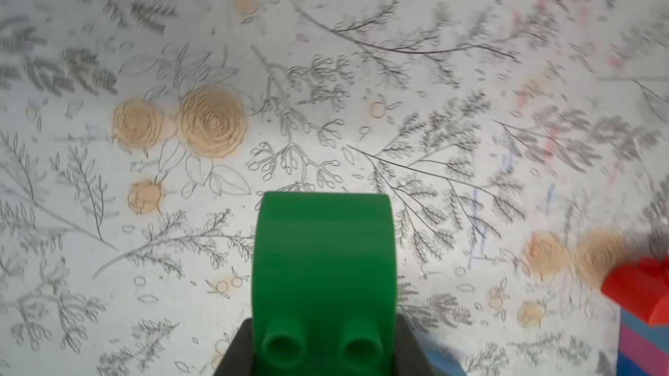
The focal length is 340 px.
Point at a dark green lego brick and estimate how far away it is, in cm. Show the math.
Position in the image: (323, 273)
Endpoints: (252, 309), (394, 312)
Span in pixels = sqrt((394 - 252)^2 + (312 - 309)^2) = 142 px
Physical span: about 3.0 cm
Depth = focal length * physical span / span in pixels = 340 * 3.0 / 142 = 7.2 cm
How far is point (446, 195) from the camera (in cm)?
21.1
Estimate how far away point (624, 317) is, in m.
0.227
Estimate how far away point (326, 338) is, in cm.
7.3
